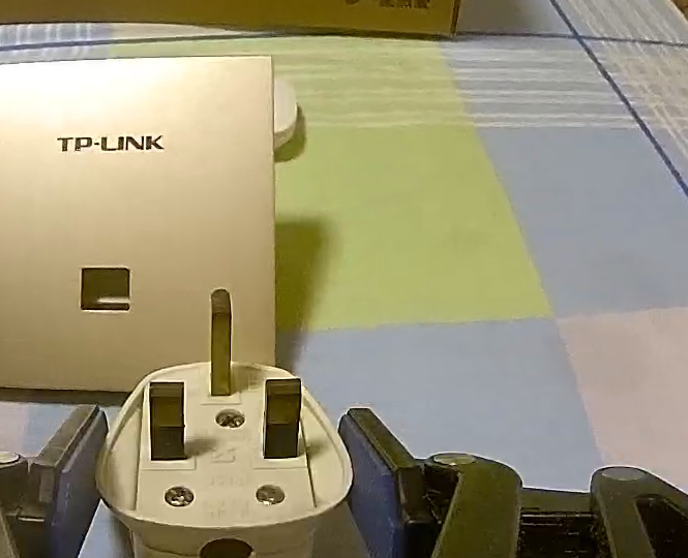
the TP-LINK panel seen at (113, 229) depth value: 188 millimeters.
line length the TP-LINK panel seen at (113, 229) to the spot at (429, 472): 116 millimeters.
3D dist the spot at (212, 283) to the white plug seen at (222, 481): 74 millimeters.
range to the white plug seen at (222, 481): 124 millimeters.
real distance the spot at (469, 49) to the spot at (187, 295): 202 millimeters.
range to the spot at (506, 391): 202 millimeters.
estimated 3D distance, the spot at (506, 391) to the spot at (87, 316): 110 millimeters.
